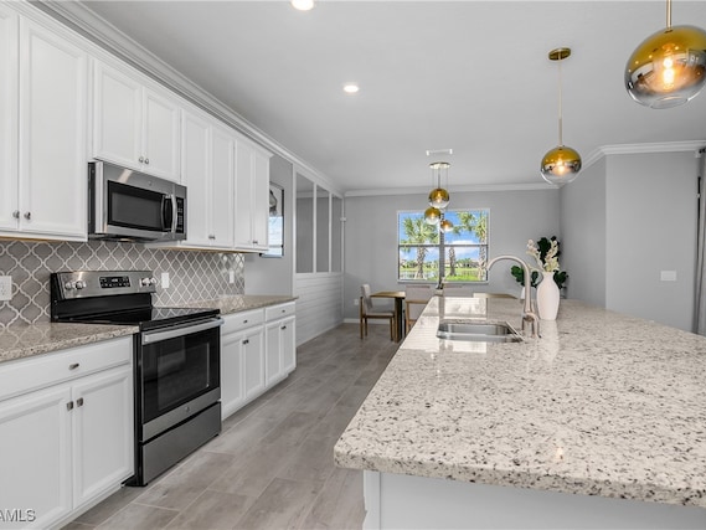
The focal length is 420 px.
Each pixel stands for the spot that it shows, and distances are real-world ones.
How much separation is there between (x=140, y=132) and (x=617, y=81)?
3.53 m

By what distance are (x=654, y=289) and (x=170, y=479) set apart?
18.4 ft

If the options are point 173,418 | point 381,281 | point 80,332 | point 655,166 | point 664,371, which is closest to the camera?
point 664,371

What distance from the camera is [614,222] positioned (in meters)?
5.25

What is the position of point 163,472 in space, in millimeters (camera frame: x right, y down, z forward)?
(-1048, 1143, 2280)

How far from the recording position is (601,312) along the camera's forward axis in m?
2.84

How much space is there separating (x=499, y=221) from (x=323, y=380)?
5.03m

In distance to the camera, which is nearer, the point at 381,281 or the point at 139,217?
the point at 139,217

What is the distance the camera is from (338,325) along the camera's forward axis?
7793 millimetres

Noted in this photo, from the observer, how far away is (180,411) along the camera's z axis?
2403mm

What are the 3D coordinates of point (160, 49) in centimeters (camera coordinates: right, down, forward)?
(-130, -146, 279)

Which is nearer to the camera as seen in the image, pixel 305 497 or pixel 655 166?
pixel 305 497

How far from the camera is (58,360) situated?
1.71m

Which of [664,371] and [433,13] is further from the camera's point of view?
[433,13]

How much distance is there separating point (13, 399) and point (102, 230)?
3.07ft

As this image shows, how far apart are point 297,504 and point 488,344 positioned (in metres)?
1.24

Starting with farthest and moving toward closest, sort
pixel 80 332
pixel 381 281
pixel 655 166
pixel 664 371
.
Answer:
1. pixel 381 281
2. pixel 655 166
3. pixel 80 332
4. pixel 664 371

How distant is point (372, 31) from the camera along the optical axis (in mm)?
2594

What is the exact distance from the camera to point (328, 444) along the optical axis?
2.72 m

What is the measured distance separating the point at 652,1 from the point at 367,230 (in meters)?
6.10

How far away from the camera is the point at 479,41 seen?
2729 millimetres

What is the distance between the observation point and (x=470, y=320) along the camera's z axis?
2.36m

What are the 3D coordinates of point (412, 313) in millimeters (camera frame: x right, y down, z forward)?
(843, 687, 5929)
